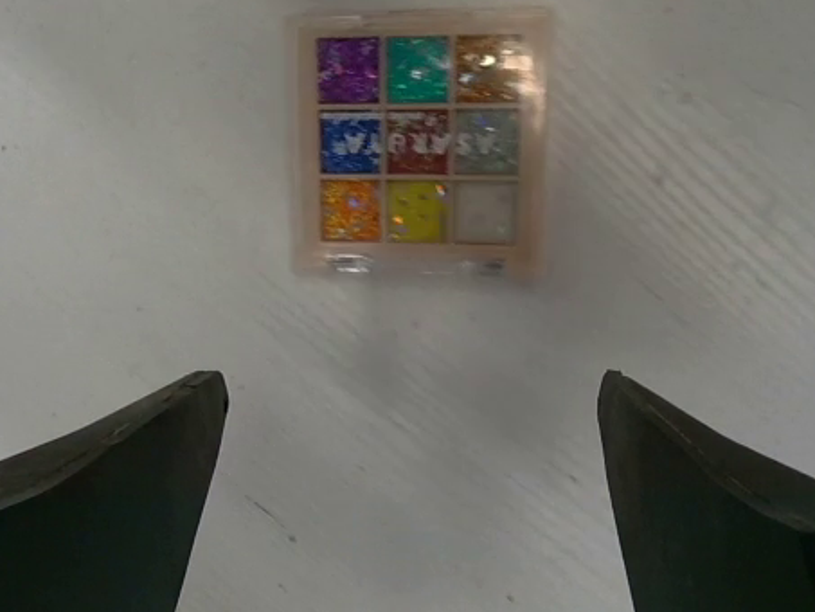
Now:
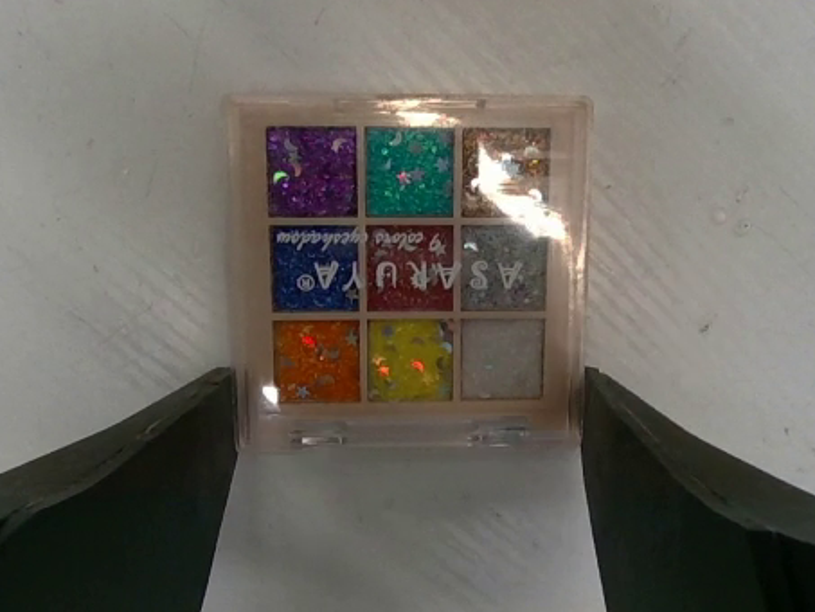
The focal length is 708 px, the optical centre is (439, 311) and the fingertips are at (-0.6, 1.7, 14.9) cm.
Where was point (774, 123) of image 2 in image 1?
[709, 8]
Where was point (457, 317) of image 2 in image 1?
[451, 179]
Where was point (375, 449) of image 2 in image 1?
[392, 279]
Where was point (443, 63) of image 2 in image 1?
out of view
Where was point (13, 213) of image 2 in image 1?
[154, 117]
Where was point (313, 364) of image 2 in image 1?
[348, 213]
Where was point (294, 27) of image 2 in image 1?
out of view
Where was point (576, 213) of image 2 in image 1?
[540, 98]
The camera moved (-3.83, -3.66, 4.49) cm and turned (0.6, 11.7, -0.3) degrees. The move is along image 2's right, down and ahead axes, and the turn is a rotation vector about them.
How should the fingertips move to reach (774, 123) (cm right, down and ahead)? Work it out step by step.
Same point in image 1: (709, 8)
Lens distortion: small
Without the rotation = (709, 8) rotated by (-0.6, -11.7, 0.3) degrees = (554, 34)
Shift in x = 554 − 774 = -220 px
Pixels from centre = 554 − 439 = 115 px
Depth = (focal length × move right − pixels from centre × move ahead) ÷ shift = (708 × (-3.83) − 115 × 4.49) ÷ (-220) = (-2711.64 − 516.35) ÷ (-220) = -3227.99 ÷ (-220) = 14.7 cm
Right of the camera = (x − centre x) × depth ÷ focal length = (774 − 439) × 14.7 ÷ 708 = 7.0 cm
Down from the camera = (y − centre y) × depth ÷ focal length = (123 − 311) × 14.7 ÷ 708 = -3.9 cm
Offset = (right, down, depth) − fingertips = (7.0, -3.9, 14.7) − (-0.6, 1.7, 14.9) = (7.6, -5.6, -0.2) cm
If I closed now, would that point be between the fingertips? no
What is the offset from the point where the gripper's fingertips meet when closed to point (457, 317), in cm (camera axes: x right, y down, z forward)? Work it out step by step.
Same point in image 1: (451, 179)
Lens distortion: small
Without the rotation = (451, 179) rotated by (-0.6, -11.7, 0.3) degrees = (306, 184)
Shift in x = 306 − 457 = -151 px
Pixels from centre = 306 − 439 = -133 px
Depth = (focal length × move right − pixels from centre × move ahead) ÷ shift = (708 × (-3.83) − (-133) × 4.49) ÷ (-151) = (-2711.64 − (-597.17)) ÷ (-151) = -2114.47 ÷ (-151) = 14.0 cm
Right of the camera = (x − centre x) × depth ÷ focal length = (457 − 439) × 14.0 ÷ 708 = 0.4 cm
Down from the camera = (y − centre y) × depth ÷ focal length = (317 − 311) × 14.0 ÷ 708 = 0.1 cm
Offset = (right, down, depth) − fingertips = (0.4, 0.1, 14.0) − (-0.6, 1.7, 14.9) = (1.0, -1.6, -0.9) cm
If I closed now, would that point be between the fingertips? maybe
